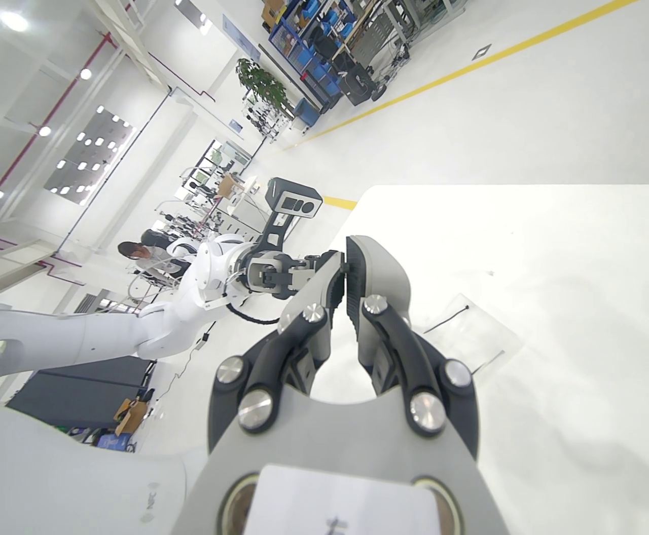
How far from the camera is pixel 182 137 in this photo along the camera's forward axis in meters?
5.56

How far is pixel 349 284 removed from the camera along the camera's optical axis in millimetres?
122

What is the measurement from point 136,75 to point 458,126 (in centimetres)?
720.7

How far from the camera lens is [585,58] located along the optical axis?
123.7 centimetres

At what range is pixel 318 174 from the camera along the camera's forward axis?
11.194 ft

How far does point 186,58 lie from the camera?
5.06 meters

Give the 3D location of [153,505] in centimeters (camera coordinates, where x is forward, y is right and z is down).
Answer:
(25.5, -21.8, 29.2)

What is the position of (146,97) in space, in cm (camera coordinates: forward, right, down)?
(528.2, -462.6, -357.7)

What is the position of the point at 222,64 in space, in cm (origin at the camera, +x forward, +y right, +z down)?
(526.1, -282.3, -432.9)

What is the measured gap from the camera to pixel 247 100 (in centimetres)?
554.3

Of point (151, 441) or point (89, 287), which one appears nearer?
point (151, 441)

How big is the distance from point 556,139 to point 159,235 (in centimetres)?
341.6

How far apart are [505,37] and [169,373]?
5741mm

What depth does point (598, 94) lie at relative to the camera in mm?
1092

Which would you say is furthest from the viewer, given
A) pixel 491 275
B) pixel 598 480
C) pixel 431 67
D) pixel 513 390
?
pixel 431 67

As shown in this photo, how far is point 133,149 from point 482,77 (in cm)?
694.5

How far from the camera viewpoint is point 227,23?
13.078ft

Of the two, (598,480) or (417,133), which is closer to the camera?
(598,480)

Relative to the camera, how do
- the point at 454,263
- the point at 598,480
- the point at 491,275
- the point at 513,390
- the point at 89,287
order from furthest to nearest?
the point at 89,287
the point at 454,263
the point at 491,275
the point at 513,390
the point at 598,480

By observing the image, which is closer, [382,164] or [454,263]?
[454,263]

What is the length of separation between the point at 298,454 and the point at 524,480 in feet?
1.15

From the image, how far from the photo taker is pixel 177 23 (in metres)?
4.75

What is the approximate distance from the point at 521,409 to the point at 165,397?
435.2 centimetres
